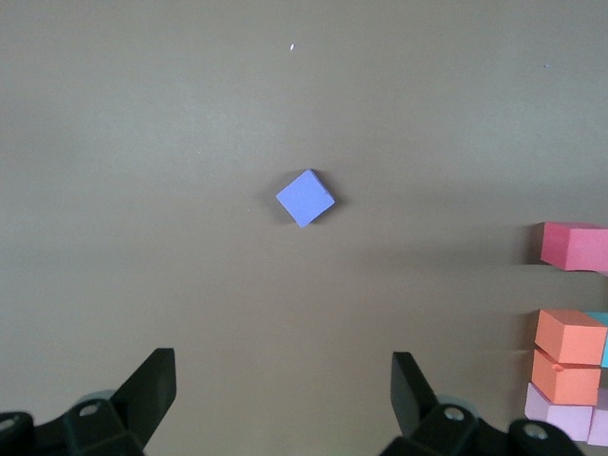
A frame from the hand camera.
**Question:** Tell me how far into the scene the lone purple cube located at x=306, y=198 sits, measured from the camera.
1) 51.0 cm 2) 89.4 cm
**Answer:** 1)

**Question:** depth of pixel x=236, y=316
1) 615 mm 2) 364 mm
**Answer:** 1)

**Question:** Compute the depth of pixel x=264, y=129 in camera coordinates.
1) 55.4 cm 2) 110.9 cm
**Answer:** 1)

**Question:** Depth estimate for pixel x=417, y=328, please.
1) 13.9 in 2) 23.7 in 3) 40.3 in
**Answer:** 2)

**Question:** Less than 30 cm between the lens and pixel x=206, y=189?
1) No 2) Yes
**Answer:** 1)

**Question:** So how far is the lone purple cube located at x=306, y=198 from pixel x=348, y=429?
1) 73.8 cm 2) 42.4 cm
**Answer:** 2)

